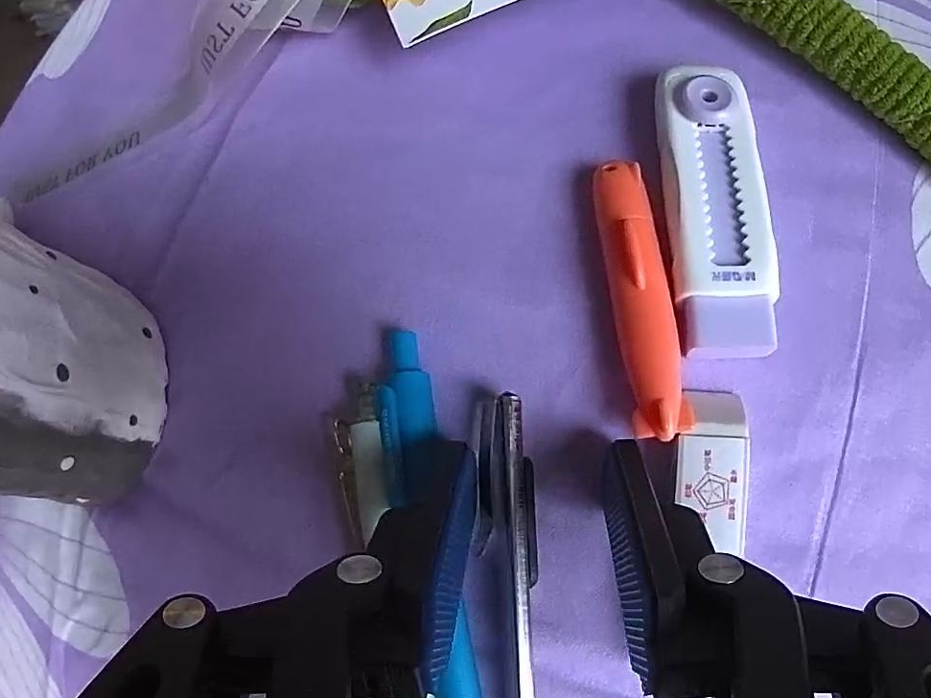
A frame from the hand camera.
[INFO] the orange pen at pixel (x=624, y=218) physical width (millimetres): 13
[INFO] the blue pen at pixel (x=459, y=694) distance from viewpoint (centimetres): 10
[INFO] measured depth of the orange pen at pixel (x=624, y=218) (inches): 5
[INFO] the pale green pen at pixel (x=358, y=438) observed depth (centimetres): 13
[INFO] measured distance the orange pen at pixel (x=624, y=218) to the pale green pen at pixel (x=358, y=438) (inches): 3
